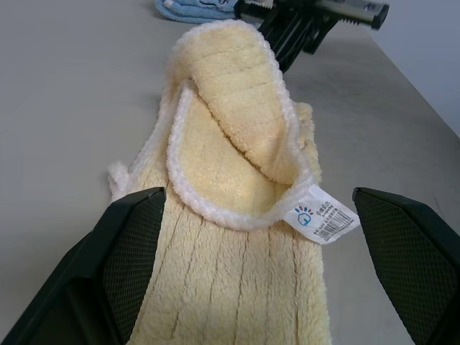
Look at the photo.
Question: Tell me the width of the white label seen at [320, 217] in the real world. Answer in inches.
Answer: ~1.1 in.

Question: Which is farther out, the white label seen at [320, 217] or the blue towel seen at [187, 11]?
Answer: The blue towel.

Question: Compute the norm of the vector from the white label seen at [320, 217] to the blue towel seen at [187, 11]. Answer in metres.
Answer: ~0.350 m.

